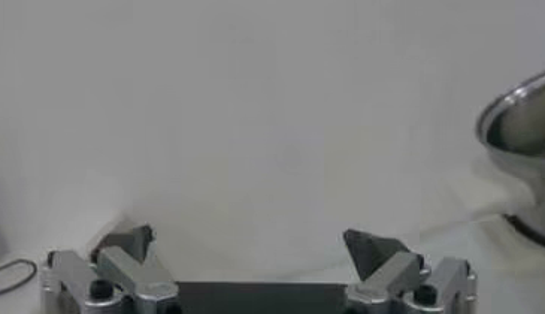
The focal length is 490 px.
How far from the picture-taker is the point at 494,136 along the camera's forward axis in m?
0.469

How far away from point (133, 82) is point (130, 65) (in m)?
0.028

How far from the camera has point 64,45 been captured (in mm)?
747

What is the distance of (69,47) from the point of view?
0.746 meters

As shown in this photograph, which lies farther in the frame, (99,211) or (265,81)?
(99,211)

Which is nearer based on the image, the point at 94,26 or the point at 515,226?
the point at 515,226

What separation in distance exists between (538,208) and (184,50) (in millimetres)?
517

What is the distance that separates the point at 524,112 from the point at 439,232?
0.931 feet

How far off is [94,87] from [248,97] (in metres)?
0.248

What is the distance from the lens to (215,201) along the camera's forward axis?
2.553 ft

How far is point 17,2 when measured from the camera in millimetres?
739

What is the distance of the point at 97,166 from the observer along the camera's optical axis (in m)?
0.788

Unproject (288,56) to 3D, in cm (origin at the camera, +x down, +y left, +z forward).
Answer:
(-14.7, -2.3, 71.6)

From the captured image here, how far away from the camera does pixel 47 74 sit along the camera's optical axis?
76.0 cm

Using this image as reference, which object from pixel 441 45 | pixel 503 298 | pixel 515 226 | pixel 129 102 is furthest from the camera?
pixel 129 102

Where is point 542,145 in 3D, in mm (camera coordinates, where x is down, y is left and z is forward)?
(-12, -261, 502)

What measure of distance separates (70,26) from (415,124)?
0.544m

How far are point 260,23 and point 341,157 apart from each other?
23.0cm

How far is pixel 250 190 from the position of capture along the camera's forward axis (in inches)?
30.23

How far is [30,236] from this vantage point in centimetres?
83.1

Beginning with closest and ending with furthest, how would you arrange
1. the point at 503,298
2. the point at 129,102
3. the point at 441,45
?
the point at 503,298, the point at 441,45, the point at 129,102

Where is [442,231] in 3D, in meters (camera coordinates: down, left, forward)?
(0.105, -0.243, 0.742)

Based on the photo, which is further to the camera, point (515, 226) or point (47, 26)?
point (47, 26)
